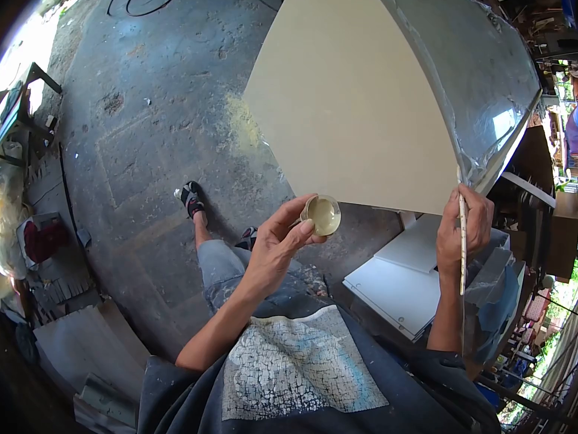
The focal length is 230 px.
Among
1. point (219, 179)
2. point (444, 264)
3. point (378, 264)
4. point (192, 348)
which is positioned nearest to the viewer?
point (444, 264)

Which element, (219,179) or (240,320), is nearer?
(240,320)

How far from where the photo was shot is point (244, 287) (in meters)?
0.303

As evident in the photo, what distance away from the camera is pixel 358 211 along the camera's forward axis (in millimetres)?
1515

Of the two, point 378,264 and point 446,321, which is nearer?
point 446,321

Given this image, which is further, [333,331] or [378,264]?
[378,264]

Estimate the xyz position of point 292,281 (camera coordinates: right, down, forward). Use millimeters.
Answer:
(6, 151, 524)

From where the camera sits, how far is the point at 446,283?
273 mm

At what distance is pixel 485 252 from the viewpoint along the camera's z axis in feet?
3.545

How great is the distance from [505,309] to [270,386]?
52.89 inches

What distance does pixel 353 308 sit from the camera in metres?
1.559

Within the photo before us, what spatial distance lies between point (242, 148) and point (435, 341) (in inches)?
48.93

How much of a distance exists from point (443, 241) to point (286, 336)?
0.903 feet

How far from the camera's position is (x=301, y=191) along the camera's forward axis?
4.555ft

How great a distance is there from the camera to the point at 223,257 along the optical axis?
27.44 inches

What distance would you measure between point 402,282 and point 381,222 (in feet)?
1.529

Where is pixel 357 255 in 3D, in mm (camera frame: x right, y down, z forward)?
(488, 277, 1566)

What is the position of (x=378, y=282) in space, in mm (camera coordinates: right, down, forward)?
(579, 427, 1369)

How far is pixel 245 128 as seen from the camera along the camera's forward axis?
4.051 feet

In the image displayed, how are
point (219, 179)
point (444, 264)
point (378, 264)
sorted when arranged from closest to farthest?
point (444, 264)
point (219, 179)
point (378, 264)

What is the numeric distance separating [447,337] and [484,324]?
0.839 meters

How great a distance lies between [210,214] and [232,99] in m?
0.675

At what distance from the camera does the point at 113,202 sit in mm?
1032
